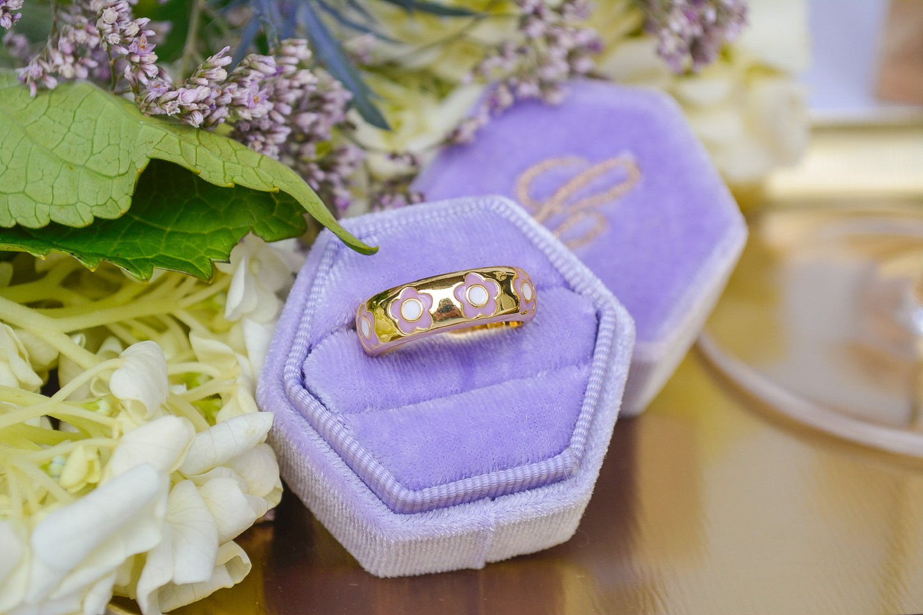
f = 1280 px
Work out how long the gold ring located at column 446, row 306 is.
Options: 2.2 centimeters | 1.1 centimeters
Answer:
2.2 centimeters
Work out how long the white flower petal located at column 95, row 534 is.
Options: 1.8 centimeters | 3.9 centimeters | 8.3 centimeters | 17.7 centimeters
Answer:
1.8 centimeters
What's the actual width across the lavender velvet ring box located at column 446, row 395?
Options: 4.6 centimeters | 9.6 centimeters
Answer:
4.6 centimeters
